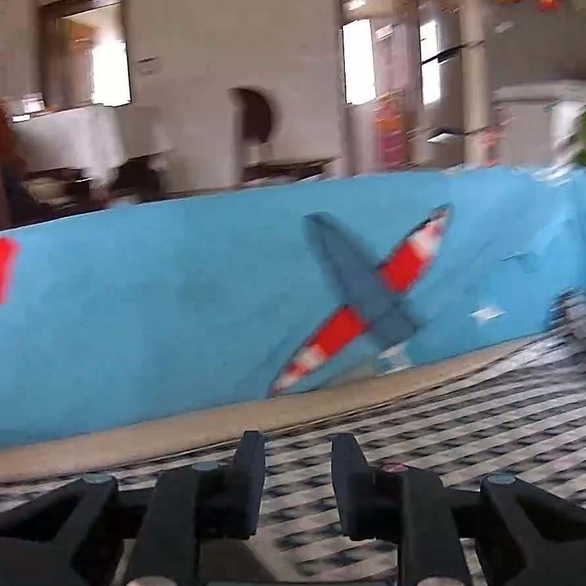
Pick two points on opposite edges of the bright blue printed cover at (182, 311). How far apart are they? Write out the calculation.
Actual size: about 16.2 cm
Opposite edges: (161, 202), (201, 407)
Size in the image = sqrt((201 - 161)^2 + (407 - 202)^2) = 209 px
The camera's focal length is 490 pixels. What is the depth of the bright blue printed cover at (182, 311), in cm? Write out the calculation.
Depth = focal length * actual size / size in the image = 490 * 16.2 / 209 = 38.0 cm
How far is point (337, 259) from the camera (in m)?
0.391
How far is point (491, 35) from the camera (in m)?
1.563
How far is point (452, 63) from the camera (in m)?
1.777
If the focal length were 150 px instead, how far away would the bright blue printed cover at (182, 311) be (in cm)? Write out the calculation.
Depth = focal length * actual size / size in the image = 150 * 16.2 / 209 = 11.6 cm
